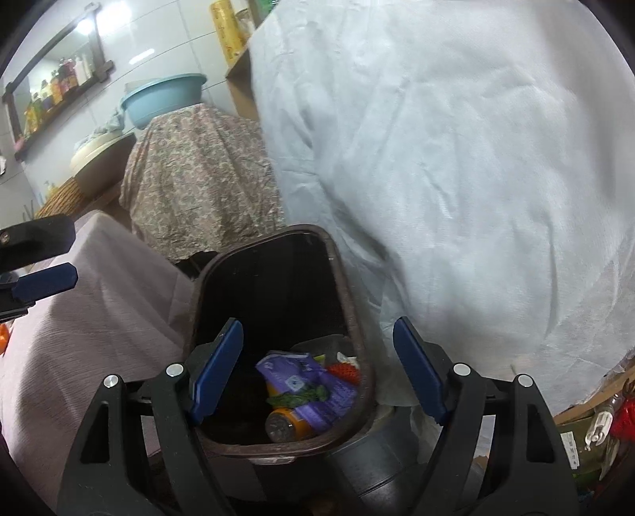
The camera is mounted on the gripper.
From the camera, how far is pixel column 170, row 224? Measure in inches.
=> 29 in
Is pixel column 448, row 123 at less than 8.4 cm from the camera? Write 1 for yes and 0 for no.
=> 0
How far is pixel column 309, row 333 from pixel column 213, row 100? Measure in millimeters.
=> 1128 mm
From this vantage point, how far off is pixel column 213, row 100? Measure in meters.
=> 0.93 m
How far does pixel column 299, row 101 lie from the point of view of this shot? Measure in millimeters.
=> 273 mm
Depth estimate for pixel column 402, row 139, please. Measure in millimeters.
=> 146 mm
